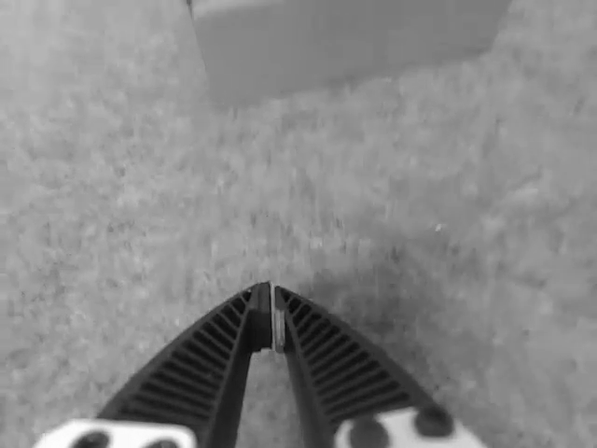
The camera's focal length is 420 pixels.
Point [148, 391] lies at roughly 3.4 inches from the camera.
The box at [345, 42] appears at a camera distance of 9.7 inches.
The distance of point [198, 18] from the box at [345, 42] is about 3.4 inches.
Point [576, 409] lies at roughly 6.4 inches from the camera.
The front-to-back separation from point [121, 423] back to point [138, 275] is 5.0 inches.
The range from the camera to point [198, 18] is 8.3 inches.
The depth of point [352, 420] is 3.0 inches.
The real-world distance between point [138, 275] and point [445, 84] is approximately 8.4 inches.
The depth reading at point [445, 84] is 10.5 inches.
